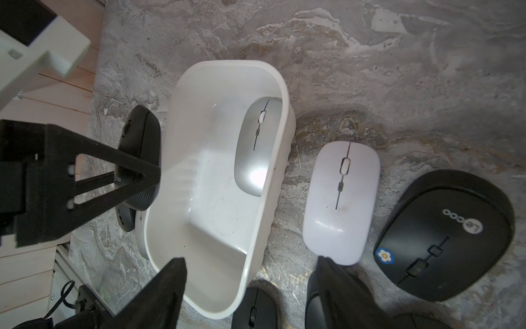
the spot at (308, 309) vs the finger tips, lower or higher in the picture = lower
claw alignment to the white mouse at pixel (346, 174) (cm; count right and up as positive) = 8.6, 0.3
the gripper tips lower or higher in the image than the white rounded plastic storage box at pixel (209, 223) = lower
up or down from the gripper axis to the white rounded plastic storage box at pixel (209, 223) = down
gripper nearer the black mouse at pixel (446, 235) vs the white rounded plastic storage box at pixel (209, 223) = black mouse
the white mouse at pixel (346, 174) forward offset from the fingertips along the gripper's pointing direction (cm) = 8.6
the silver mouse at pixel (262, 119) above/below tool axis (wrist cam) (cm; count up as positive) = 3.3
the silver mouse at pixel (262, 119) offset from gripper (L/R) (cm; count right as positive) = 0.9
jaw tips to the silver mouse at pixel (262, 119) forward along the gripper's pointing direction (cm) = 15.2
